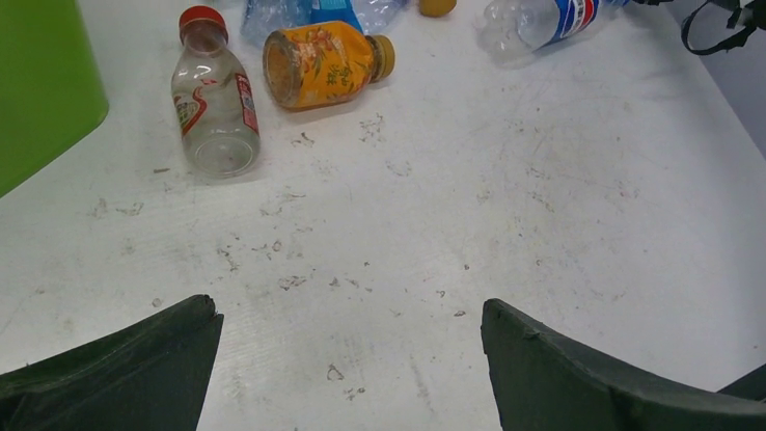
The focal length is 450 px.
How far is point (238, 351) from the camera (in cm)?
33.4
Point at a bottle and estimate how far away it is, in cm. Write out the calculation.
Position in the image: (214, 103)
Edges: (173, 99), (249, 83)
Apparent size = √((249 − 173)² + (99 − 83)²) = 78 px
True size ≈ 5.9 cm
Distance from the camera = focal length × true size / apparent size = 450 × 5.9 / 78 = 34.0 cm
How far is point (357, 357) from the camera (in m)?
0.355
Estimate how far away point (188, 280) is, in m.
0.341
